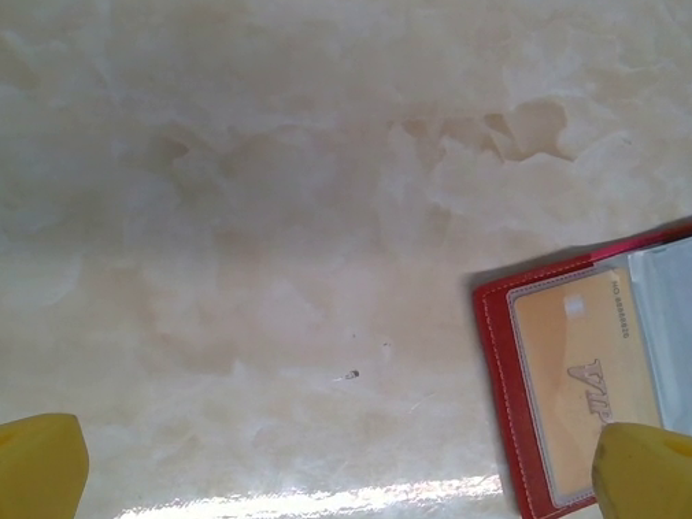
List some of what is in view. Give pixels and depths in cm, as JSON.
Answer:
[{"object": "red folding wallet", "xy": [640, 362], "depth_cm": 23.4}]

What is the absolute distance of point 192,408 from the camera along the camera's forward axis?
197mm

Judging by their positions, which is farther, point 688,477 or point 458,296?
point 458,296

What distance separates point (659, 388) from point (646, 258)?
0.06 m

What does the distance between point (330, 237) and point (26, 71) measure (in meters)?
0.12

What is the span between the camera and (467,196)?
225mm

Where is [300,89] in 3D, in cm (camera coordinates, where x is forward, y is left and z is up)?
(20.7, 1.8, 6.6)

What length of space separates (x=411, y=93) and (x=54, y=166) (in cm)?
13.8

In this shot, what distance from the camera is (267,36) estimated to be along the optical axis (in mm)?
204

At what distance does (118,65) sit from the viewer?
7.51 inches

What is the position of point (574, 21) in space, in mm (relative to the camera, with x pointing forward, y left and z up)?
(238, -102, 106)

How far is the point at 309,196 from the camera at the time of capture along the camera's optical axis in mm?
208

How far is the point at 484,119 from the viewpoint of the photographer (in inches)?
8.92

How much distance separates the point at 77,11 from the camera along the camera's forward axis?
187mm

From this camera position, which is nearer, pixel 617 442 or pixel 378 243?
pixel 617 442

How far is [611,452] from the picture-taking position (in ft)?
0.30

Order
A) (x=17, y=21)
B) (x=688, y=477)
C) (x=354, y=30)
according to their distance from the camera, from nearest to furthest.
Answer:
(x=688, y=477) < (x=17, y=21) < (x=354, y=30)

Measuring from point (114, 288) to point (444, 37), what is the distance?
16.4cm
